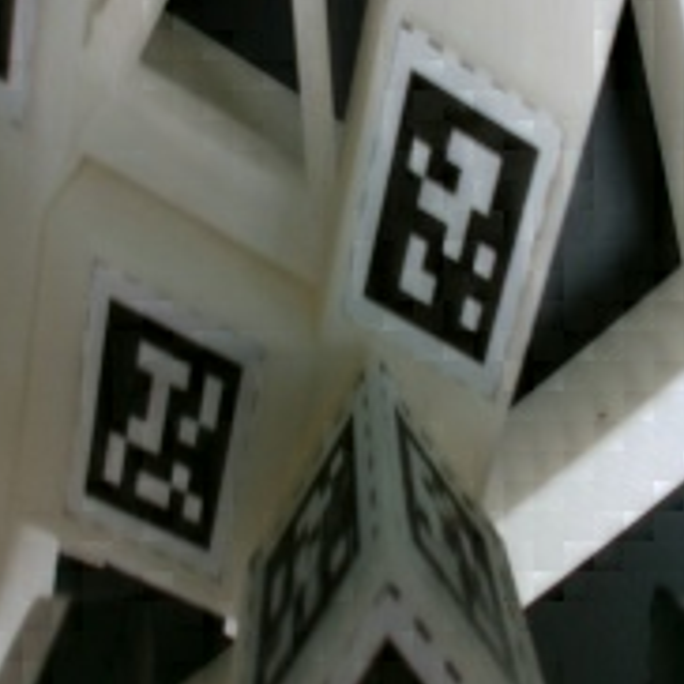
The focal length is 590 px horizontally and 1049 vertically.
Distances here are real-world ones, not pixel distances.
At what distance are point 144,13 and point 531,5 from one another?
0.174 feet

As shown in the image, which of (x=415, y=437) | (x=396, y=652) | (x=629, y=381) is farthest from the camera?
(x=629, y=381)

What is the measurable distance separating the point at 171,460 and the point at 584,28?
0.230ft

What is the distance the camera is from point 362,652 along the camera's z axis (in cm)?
6.3

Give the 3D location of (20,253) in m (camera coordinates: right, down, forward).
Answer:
(-0.046, -0.007, 0.087)

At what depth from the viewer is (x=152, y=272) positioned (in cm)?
8.8

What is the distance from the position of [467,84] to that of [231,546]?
5.5 cm

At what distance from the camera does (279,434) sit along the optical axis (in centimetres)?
9.3

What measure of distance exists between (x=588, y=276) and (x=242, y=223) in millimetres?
141

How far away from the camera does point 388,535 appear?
6.5cm

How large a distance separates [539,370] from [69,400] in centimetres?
15.4

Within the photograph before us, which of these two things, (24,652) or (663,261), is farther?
(663,261)

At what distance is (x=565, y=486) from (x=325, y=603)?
0.421 feet

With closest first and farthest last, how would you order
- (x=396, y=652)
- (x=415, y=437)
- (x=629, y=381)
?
(x=396, y=652), (x=415, y=437), (x=629, y=381)

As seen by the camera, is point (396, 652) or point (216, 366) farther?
point (216, 366)

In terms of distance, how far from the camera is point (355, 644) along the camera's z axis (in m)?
0.063

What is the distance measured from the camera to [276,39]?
6.88 inches

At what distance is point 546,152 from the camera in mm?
82

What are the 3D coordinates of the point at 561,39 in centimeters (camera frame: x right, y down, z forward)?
(3.0, -2.3, 7.9)

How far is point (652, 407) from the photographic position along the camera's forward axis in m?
0.172

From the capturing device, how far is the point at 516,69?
0.080 metres

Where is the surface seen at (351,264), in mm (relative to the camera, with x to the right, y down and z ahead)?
(1, -6, 87)
